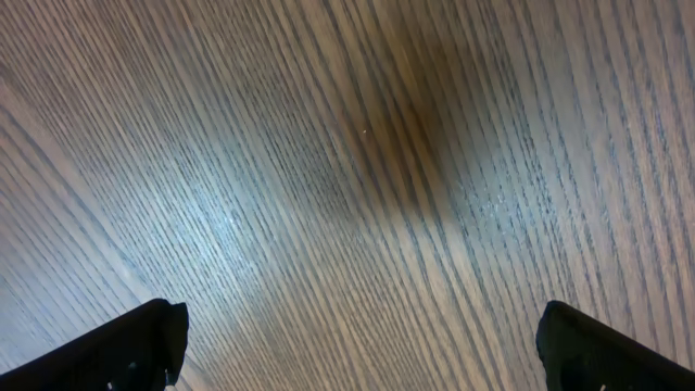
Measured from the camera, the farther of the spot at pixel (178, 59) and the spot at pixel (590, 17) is the spot at pixel (178, 59).
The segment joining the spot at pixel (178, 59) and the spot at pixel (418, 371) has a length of 19.4 centimeters.
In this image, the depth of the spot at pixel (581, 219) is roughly 15.4 centimeters.
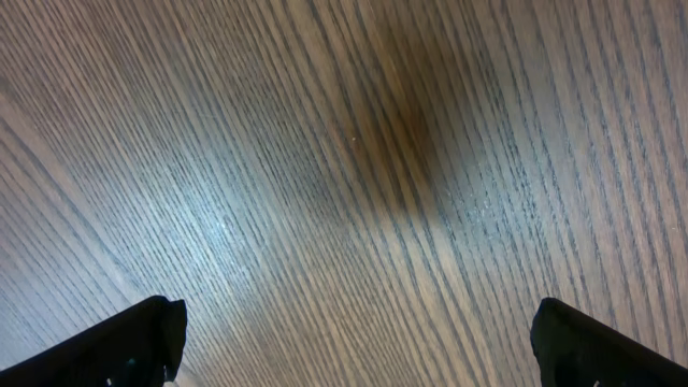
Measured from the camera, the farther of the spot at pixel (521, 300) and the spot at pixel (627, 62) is the spot at pixel (521, 300).
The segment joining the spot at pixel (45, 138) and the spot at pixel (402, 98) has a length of 17.2 centimeters.
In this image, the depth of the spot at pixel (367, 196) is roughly 16.2 centimeters.
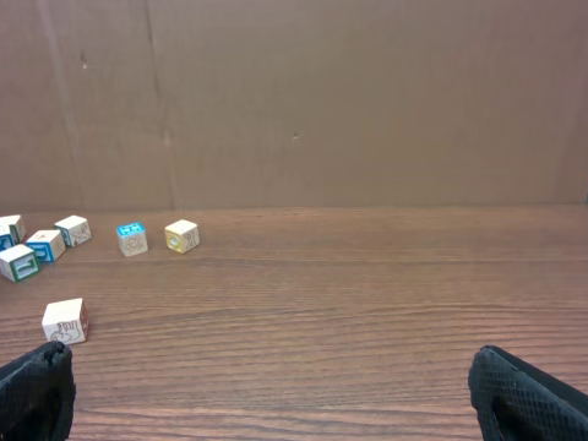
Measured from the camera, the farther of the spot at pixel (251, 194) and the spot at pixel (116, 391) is the spot at pixel (251, 194).
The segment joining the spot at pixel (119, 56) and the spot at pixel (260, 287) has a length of 37.7 centimeters.
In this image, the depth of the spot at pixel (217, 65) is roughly 54.8 centimeters.
